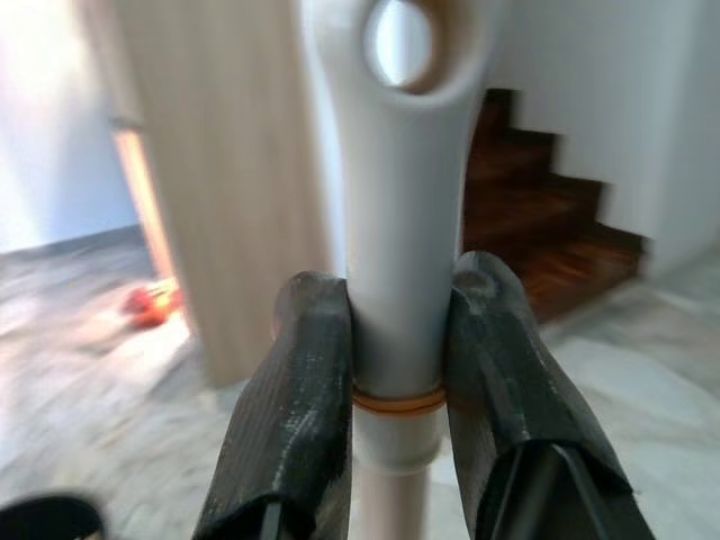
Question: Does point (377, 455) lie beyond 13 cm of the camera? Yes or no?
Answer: No.

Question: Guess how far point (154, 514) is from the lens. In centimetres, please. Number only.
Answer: 97.7

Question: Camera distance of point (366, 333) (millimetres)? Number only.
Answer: 85

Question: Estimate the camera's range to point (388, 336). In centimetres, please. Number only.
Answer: 8.3

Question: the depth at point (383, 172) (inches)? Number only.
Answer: 2.7

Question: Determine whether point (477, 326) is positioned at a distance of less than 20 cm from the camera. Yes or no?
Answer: Yes.

